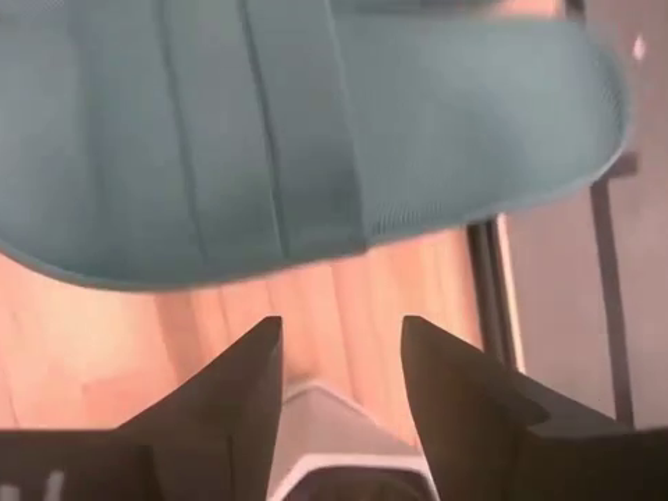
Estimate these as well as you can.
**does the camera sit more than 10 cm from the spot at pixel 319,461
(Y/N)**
Y

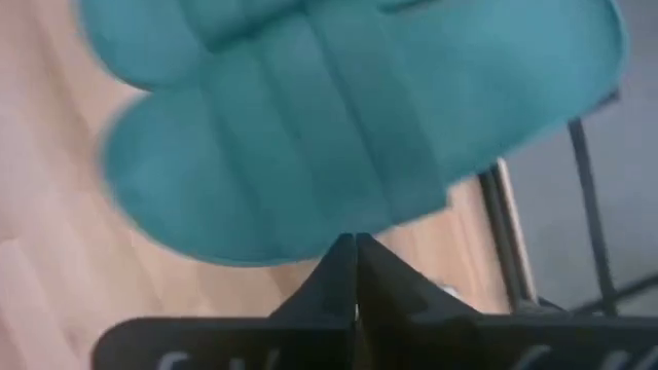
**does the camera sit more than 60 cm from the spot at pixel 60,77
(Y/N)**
N

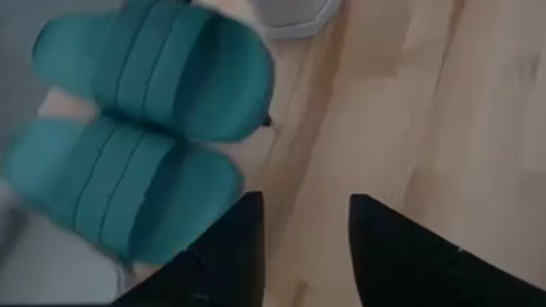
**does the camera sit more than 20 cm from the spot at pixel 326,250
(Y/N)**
Y

